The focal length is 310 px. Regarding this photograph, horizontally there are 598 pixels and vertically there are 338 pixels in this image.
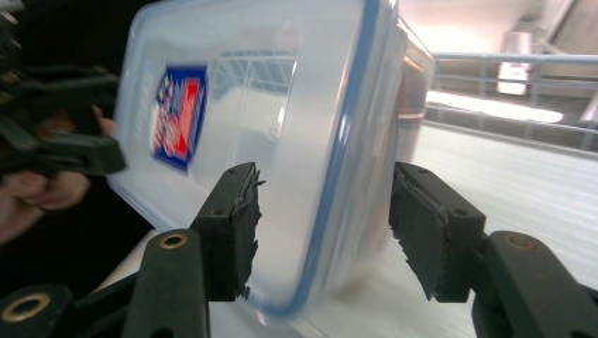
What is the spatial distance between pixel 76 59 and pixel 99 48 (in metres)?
0.077

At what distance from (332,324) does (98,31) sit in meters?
1.136

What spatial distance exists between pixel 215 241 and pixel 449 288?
56mm

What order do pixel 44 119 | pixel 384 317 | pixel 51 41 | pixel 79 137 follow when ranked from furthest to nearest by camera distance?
1. pixel 51 41
2. pixel 384 317
3. pixel 44 119
4. pixel 79 137

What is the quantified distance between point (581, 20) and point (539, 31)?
0.633 ft

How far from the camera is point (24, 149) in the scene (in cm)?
17.8

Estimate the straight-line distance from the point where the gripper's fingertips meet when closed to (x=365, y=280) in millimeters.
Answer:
266

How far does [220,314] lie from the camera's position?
39.1cm

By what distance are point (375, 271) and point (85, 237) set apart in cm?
116.1

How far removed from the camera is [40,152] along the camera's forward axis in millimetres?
183

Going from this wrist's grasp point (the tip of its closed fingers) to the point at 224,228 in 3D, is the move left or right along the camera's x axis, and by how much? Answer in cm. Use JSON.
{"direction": "left", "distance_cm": 2.5}

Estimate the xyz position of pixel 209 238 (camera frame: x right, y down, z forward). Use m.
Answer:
(-0.020, 0.016, 0.070)

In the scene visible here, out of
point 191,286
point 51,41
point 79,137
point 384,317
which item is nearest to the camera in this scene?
point 191,286

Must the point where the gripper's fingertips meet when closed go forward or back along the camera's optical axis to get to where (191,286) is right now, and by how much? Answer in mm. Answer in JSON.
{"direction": "back", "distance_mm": 60}

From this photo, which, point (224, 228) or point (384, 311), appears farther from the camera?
point (384, 311)

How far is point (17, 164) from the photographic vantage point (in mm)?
182

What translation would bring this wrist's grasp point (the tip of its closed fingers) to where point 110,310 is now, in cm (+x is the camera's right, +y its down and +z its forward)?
(-4.5, 2.0, -5.5)

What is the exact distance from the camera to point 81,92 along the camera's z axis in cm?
23.7

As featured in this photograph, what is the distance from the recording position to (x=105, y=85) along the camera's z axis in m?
0.247

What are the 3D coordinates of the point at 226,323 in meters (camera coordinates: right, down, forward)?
(-0.090, 0.193, 0.381)

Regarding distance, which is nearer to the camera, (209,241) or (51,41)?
(209,241)

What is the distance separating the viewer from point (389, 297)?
32.0 cm

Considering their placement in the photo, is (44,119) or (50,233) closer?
(44,119)

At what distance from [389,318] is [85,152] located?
0.298m

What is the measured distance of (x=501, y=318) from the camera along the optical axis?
61 millimetres

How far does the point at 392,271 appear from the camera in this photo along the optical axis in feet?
1.111

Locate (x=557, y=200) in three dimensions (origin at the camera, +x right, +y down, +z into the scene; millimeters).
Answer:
(291, 36, 341)
